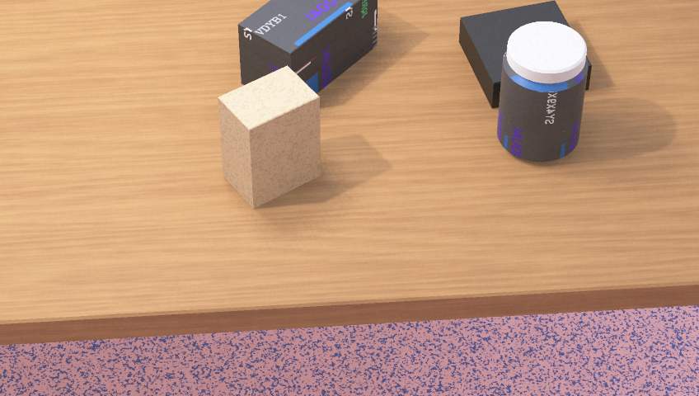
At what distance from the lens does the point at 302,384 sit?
84.53 inches

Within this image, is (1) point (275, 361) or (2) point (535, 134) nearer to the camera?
(2) point (535, 134)

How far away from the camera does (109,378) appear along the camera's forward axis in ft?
7.06

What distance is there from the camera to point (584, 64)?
1.49m

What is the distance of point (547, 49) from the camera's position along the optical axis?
148.5 cm

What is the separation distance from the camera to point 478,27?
1.62 meters

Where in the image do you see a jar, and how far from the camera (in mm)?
(542, 91), 1478 mm

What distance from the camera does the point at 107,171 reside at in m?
1.53

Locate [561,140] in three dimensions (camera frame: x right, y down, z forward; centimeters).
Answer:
(18.2, -4.9, 152.2)

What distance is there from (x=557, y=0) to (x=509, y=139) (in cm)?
22.4

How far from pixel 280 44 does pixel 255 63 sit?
45 millimetres

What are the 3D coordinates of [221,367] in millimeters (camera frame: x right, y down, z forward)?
(-156, 207, 2165)

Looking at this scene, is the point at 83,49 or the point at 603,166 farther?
the point at 83,49

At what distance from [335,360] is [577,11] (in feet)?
2.16

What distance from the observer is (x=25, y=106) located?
1.59 metres

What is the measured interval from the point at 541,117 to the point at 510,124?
0.03 m

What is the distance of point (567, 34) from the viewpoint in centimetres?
149.8

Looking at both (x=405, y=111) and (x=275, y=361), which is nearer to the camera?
(x=405, y=111)
